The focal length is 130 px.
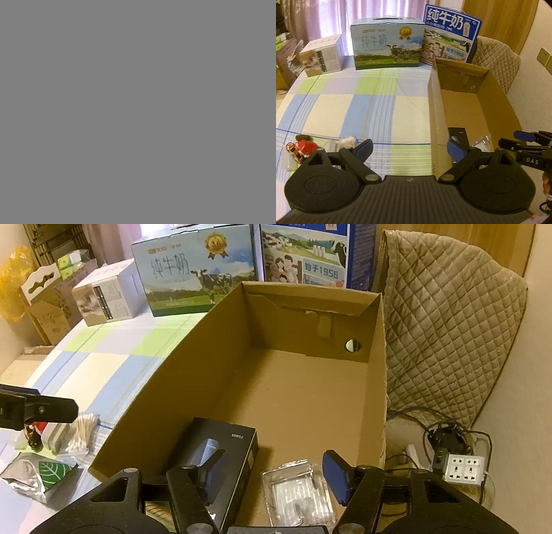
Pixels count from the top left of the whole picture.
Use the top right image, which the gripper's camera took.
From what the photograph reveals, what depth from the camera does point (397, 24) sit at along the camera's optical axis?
1.236 feet

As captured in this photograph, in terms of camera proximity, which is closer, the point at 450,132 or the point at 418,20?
the point at 450,132

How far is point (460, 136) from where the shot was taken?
0.985 ft

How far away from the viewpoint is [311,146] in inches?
9.24

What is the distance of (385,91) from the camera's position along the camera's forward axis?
17.10 inches

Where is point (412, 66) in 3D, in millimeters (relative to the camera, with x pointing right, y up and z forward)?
(9, 188, 538)

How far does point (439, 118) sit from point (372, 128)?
0.185m

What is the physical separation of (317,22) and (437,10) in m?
1.411

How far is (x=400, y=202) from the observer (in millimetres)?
44

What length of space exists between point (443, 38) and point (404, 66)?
20.6 centimetres

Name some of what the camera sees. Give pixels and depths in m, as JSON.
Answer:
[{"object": "desk", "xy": [345, 107], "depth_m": 0.374}, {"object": "small red toy", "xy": [304, 149], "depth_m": 0.211}]

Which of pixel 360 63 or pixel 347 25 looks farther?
pixel 347 25

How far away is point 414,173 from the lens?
0.276 meters

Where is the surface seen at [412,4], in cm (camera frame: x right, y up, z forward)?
(2.0, 104.2, 95.9)

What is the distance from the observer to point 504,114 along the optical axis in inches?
11.72

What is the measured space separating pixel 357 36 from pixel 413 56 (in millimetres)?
242

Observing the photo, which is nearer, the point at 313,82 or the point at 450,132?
the point at 450,132

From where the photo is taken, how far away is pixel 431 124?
0.346 m
